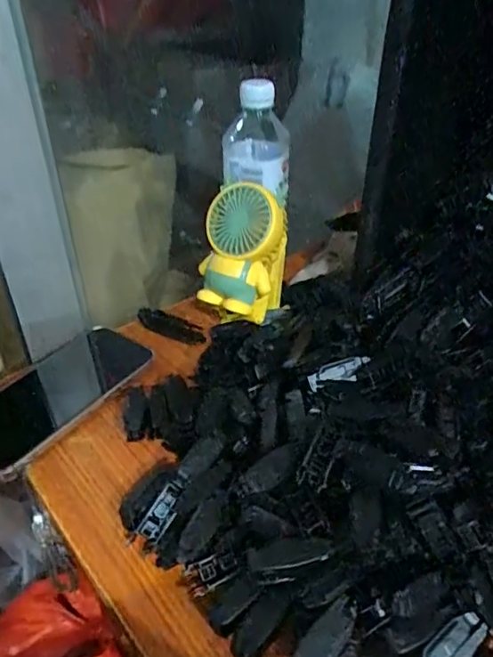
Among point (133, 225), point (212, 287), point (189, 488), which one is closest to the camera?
point (189, 488)

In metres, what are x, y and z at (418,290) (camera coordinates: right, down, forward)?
(0.145, -0.032, 0.444)

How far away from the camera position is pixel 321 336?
0.422 meters

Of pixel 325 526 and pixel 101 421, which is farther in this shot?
pixel 101 421

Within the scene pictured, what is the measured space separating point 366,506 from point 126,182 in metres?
0.609

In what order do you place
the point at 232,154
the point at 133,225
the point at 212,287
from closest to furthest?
the point at 212,287
the point at 232,154
the point at 133,225

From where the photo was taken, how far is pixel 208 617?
0.304 m

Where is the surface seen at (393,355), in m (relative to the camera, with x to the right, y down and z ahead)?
(0.106, 0.020, 0.380)

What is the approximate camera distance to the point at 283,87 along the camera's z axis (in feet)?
3.575

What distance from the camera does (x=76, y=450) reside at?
0.412 m

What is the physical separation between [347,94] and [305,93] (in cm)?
9.6

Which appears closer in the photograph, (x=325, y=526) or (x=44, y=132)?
(x=325, y=526)

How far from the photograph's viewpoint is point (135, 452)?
0.407 meters

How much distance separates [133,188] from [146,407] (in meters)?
0.447

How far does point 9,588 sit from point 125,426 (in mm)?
673

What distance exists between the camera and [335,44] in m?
1.002

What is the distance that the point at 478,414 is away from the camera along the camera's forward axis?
341 millimetres

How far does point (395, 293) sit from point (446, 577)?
22.8 centimetres

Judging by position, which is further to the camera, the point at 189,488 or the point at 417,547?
the point at 189,488

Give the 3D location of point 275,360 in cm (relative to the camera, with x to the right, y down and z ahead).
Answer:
(2.4, 2.6, 42.8)

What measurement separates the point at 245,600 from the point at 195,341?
0.267 metres

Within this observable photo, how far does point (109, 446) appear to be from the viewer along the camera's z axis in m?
0.412

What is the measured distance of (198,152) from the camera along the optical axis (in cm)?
88.6
